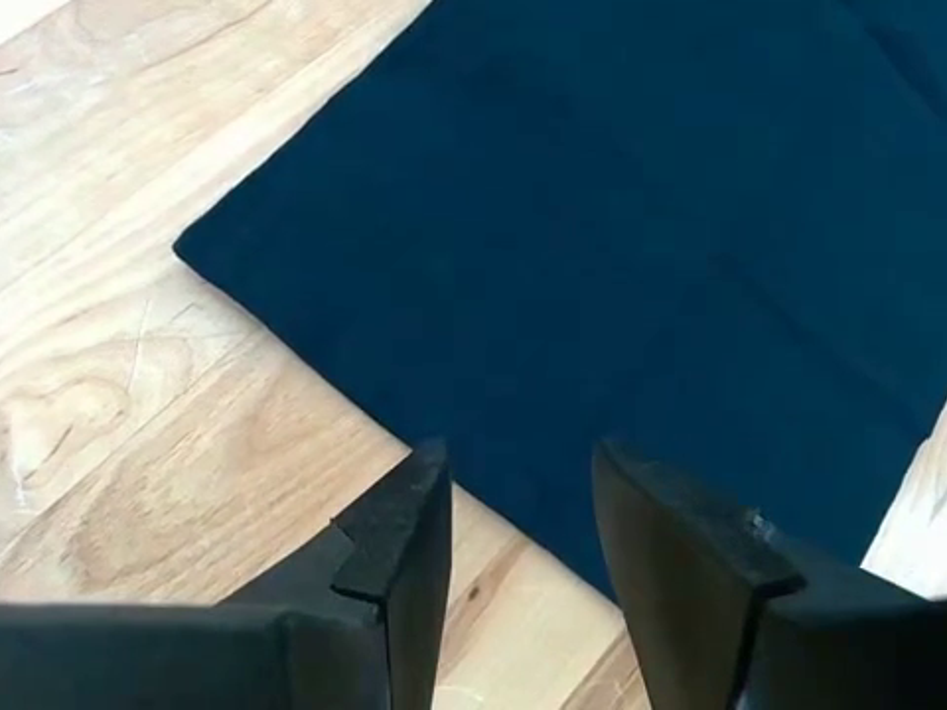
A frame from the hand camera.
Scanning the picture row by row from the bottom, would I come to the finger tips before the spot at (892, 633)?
No.
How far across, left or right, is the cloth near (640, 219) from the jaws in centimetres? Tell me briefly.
4.9 centimetres to the right, roughly.
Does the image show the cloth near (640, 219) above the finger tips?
Yes.
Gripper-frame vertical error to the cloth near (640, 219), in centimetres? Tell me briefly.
Go 2.8 centimetres up.
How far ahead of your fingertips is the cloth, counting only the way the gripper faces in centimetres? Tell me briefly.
11.7 centimetres more.
